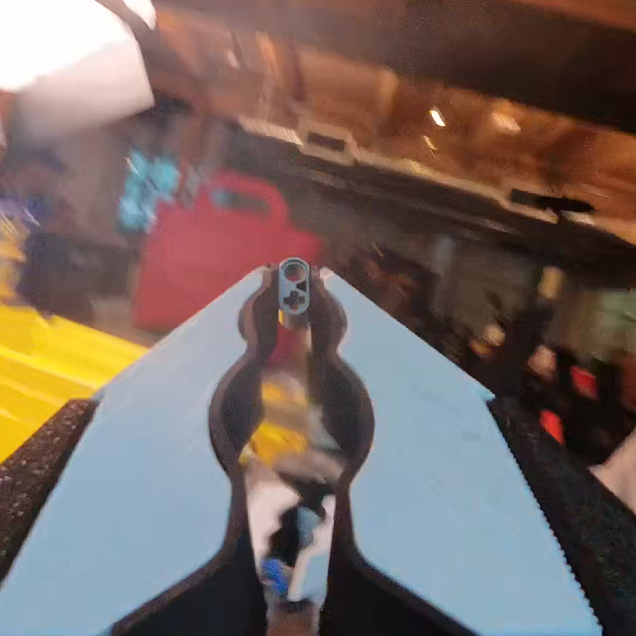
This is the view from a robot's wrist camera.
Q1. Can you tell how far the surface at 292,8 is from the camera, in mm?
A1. 4262mm from the camera.

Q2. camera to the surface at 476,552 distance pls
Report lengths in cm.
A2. Somewhere near 7.2cm.

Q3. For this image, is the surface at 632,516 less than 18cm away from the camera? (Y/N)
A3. Y.

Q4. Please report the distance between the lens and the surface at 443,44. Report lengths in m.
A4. Looks like 4.164m.

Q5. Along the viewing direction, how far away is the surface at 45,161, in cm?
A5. It's 82.4cm away.

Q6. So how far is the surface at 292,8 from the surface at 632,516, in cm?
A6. About 467.2cm apart.

